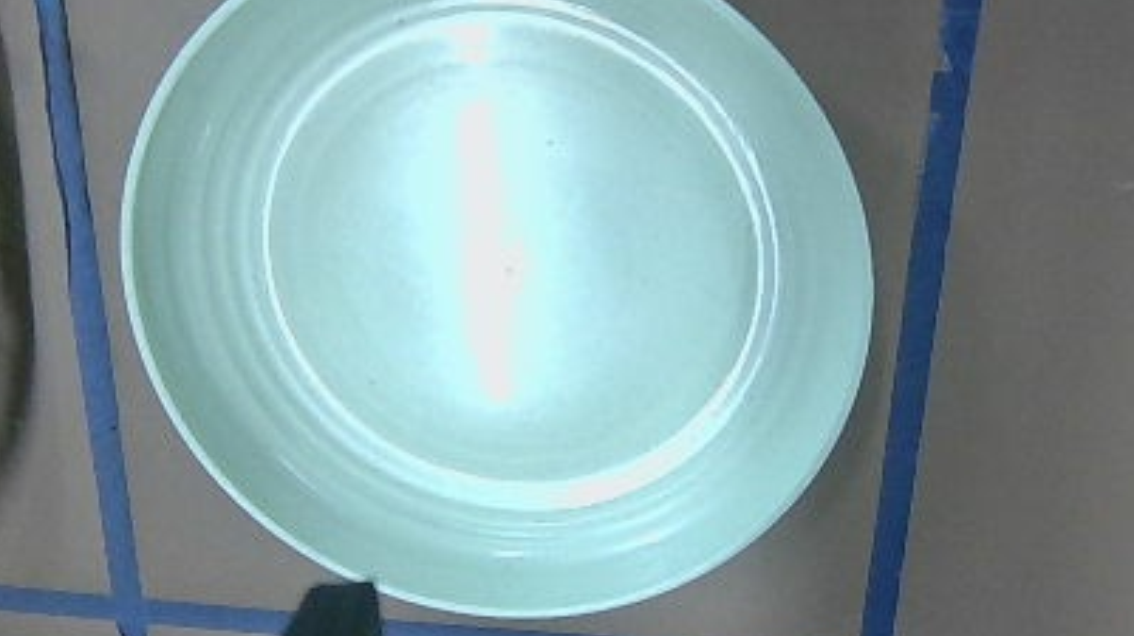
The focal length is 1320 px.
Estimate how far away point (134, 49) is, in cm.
35.2
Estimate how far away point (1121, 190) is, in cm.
35.0
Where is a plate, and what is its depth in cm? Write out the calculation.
Pixel: (499, 258)
Endpoints: (125, 264), (869, 264)
Size in the image = 869 − 125 = 744 px
Physical size ≈ 19.6 cm
Depth = focal length × physical size ÷ size in the image = 1320 × 19.6 ÷ 744 = 34.8 cm
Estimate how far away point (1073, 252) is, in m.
0.36
